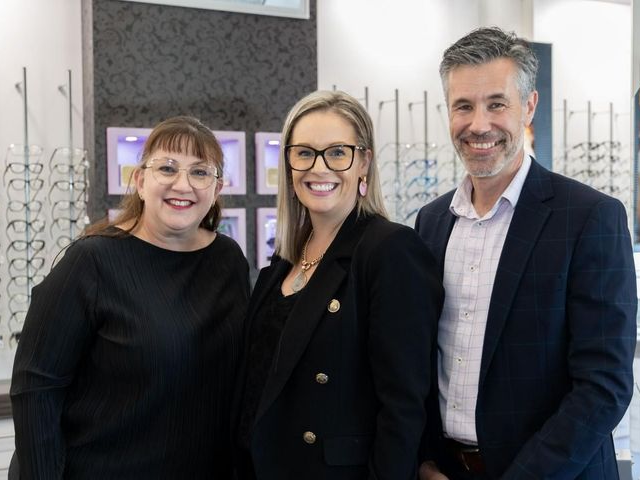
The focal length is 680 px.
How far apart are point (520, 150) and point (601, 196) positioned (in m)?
0.26

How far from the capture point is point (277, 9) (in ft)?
16.2

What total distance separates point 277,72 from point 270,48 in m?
0.18

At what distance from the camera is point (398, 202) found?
226 inches

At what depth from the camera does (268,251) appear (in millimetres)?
5028

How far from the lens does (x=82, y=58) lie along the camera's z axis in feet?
15.8

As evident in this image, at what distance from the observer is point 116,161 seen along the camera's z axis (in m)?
4.50

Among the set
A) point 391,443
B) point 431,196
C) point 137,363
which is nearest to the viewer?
point 391,443

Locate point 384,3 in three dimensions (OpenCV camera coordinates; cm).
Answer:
(57, -209, 599)

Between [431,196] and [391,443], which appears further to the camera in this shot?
[431,196]

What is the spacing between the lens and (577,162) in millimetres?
6559

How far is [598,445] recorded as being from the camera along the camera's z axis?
4.85 ft

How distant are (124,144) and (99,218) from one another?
20.4 inches

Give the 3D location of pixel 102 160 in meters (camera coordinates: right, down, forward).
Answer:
(-1.43, -0.52, 4.50)

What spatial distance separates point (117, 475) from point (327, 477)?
0.70 m

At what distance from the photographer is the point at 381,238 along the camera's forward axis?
1.62m

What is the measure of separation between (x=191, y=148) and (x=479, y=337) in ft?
3.35

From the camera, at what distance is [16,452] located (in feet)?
6.48

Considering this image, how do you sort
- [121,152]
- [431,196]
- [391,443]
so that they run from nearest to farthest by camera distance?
[391,443], [121,152], [431,196]

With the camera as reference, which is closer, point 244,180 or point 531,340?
point 531,340

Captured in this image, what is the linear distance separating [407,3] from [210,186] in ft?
15.0

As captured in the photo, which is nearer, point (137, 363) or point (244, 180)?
point (137, 363)

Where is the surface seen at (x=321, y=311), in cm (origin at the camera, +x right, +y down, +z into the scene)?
(0, 17, 164)
